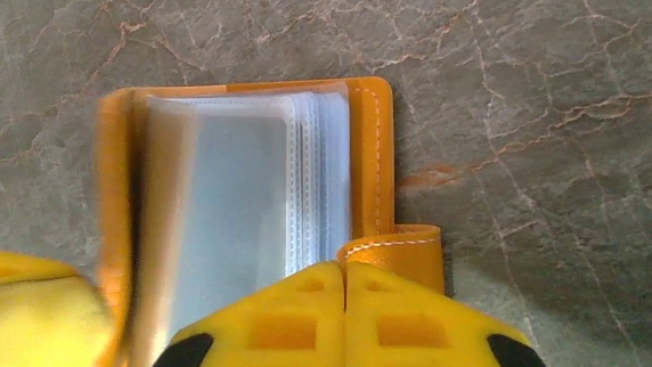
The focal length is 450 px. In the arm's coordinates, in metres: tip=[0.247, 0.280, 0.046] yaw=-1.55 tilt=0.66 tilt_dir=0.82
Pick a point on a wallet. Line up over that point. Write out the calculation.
Wallet: pixel (406, 250)
Where the gripper would land: (379, 265)
Gap right in the image ≈ 0.005 m
Gap up in the image ≈ 0.004 m
Image right, in the arm's axes = (cos(yaw), sin(yaw)) = (cos(-1.55), sin(-1.55)) = (0.021, -1.000)
Image up, in the arm's axes = (-sin(yaw), cos(yaw)) = (1.000, 0.021)
Move = gap right * image right + gap up * image up = 0.005 * (0.021, -1.000) + 0.004 * (1.000, 0.021) = (0.004, -0.005) m
New position = tip + move = (0.247, 0.280) + (0.004, -0.005) = (0.251, 0.275) m
Distance to move = sqrt(0.004^2 + (-0.005)^2) = 0.006 m
Lined up to begin with (within 0.02 m)? 0.006 < 0.02, so yes
